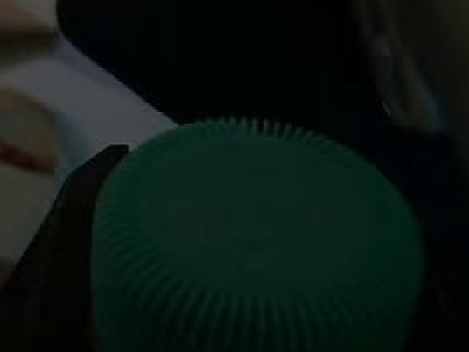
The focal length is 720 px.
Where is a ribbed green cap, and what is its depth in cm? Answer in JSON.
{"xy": [258, 254], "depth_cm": 6.3}
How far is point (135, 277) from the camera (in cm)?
6.2
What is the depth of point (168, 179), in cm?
7.0
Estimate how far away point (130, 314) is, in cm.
6.2
